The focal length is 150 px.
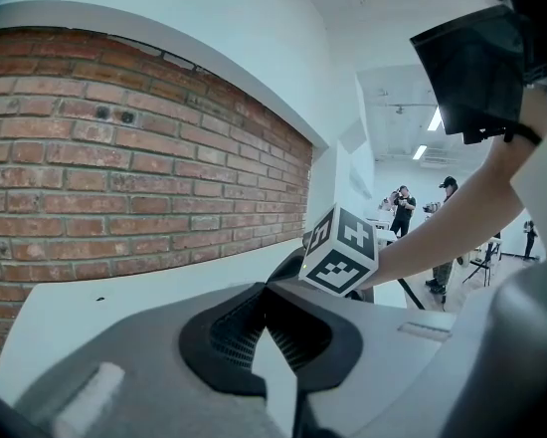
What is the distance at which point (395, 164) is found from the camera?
384.6 cm

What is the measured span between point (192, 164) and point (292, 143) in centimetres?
60.5

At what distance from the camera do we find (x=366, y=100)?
1.97 meters

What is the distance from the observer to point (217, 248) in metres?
0.53

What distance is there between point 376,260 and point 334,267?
4.4 cm

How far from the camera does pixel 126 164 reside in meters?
0.26

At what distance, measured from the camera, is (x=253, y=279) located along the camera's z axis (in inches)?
16.48

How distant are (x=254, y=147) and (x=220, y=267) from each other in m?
0.49

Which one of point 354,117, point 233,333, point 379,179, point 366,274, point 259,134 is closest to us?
point 233,333

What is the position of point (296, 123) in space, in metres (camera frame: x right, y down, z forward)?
(0.125, -0.477, 0.676)

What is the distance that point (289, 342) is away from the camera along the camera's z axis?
0.262 ft

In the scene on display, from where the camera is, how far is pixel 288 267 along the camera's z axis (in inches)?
10.37

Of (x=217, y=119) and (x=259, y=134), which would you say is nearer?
(x=217, y=119)

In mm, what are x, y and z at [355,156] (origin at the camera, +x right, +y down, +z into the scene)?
(937, -691, 1522)

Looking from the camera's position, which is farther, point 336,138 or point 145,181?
point 336,138

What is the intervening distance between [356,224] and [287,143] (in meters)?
0.74

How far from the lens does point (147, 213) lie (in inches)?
12.88

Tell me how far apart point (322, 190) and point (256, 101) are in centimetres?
68.4

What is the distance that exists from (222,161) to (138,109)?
30.6 centimetres

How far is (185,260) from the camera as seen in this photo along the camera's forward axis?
0.43m

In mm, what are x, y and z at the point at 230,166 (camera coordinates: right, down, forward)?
(-158, -193, 517)

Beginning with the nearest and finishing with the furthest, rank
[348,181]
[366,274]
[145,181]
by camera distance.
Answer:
[366,274] < [145,181] < [348,181]
